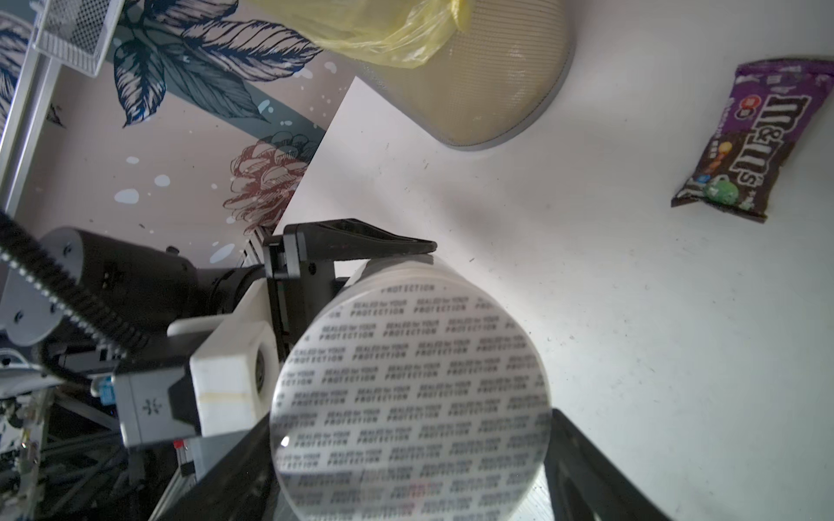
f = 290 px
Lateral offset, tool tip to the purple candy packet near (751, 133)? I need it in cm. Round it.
Maybe 26 centimeters right.
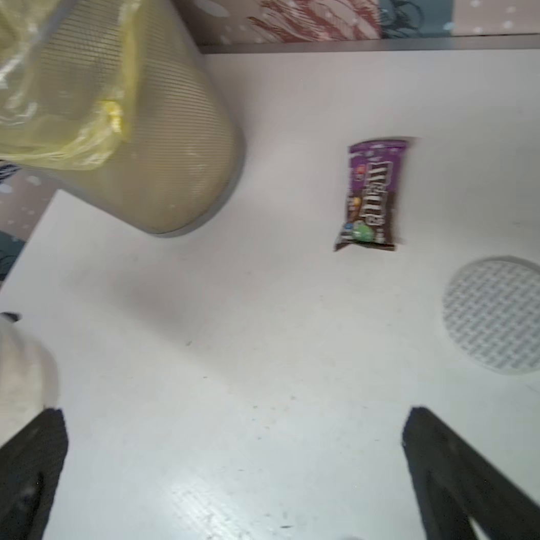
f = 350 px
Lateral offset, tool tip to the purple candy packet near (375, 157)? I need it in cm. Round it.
Maybe 15 centimeters right.
